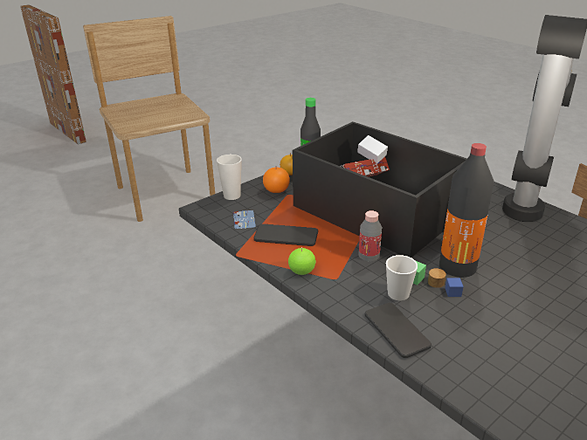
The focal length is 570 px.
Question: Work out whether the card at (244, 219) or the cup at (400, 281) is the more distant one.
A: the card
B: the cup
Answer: A

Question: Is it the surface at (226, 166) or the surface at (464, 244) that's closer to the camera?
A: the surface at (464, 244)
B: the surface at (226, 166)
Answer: A

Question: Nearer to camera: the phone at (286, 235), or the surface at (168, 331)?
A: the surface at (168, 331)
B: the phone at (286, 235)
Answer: B

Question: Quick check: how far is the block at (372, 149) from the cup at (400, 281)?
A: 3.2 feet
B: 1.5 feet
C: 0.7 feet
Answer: B

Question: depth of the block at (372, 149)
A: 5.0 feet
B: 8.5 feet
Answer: A

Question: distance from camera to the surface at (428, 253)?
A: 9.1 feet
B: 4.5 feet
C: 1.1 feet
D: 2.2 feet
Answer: B

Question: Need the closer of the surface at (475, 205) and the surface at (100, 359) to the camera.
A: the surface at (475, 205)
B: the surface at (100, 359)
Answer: A

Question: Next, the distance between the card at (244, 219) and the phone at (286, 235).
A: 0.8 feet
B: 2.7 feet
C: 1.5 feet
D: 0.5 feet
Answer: D

